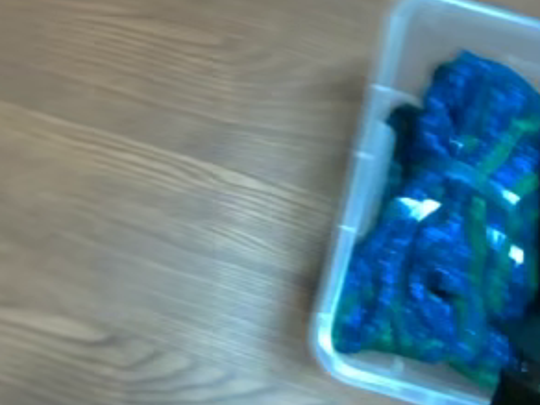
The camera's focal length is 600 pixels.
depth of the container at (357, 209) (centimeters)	39.1
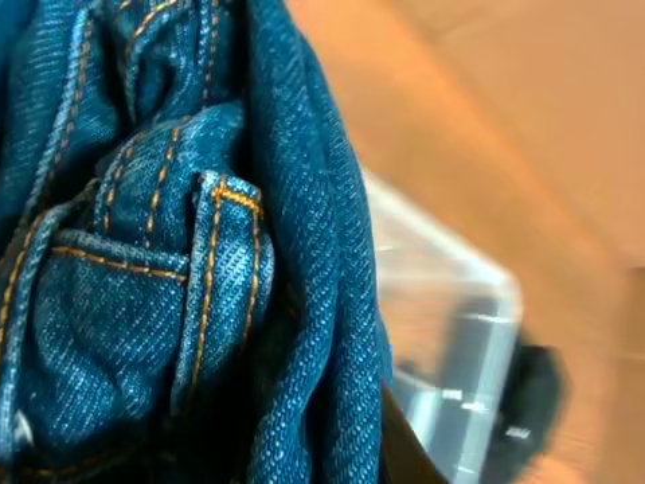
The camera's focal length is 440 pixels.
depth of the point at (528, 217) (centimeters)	65.5
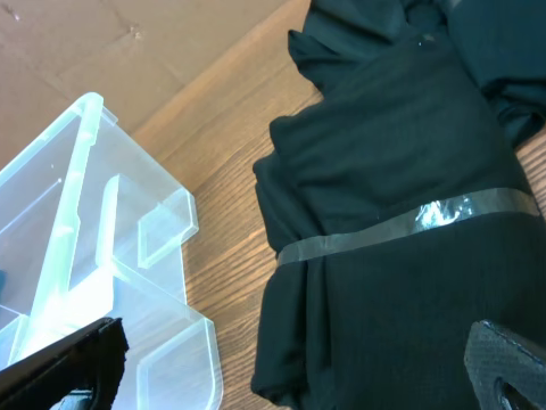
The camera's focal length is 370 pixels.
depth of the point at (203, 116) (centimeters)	50.5
